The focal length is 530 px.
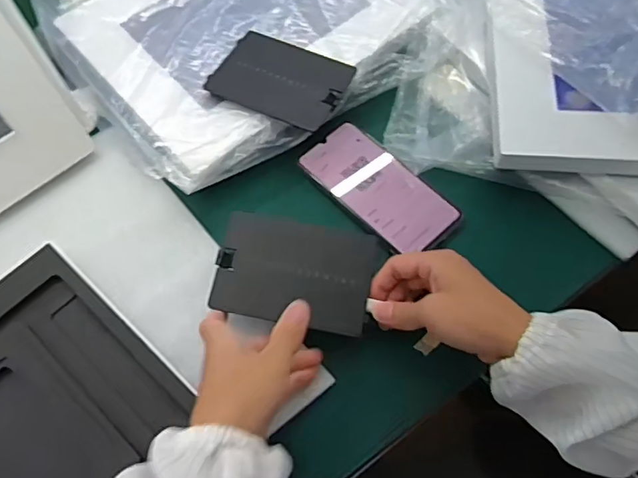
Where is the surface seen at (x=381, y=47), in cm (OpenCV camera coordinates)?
(5.7, -17.7, 51.2)

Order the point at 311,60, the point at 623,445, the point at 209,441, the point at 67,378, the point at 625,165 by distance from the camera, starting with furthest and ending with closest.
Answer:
the point at 311,60 → the point at 625,165 → the point at 67,378 → the point at 623,445 → the point at 209,441

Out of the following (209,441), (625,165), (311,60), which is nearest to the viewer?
(209,441)

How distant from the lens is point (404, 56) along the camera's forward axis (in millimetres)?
527

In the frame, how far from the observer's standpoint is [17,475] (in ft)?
1.17

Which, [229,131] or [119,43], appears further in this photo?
[119,43]

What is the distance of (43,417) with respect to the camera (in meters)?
0.38

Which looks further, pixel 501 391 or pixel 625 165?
pixel 625 165

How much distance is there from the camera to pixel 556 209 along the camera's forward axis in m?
0.48

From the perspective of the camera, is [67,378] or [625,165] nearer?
[67,378]

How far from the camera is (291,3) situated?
0.55 meters

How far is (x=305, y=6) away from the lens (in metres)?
0.55

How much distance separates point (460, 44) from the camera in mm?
526

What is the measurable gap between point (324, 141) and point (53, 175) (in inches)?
9.82

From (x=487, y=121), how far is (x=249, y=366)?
1.045ft

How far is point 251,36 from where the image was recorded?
52.0 centimetres

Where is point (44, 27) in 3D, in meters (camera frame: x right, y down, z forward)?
(-0.277, -0.212, 0.538)

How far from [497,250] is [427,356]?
0.16 meters

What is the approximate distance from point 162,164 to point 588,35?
38.4 centimetres

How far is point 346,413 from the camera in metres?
0.41

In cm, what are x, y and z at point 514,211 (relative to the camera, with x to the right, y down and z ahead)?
(18.3, -2.5, 51.2)

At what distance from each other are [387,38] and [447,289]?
10.52 inches

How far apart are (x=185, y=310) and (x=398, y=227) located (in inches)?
7.62
